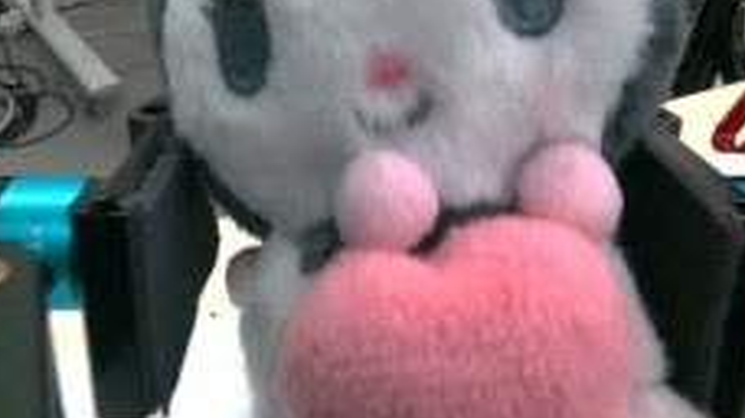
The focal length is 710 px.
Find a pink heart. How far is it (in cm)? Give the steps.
Position in the image: (459, 347)
Endpoints: (279, 359), (632, 359)
Apparent size = 632 - 279 = 353 px
Physical size ≈ 3.3 cm
Distance from the camera = focal length * physical size / apparent size = 710 * 3.3 / 353 = 6.6 cm
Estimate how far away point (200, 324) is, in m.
0.283
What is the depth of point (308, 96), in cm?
7.5
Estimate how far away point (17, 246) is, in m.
0.074
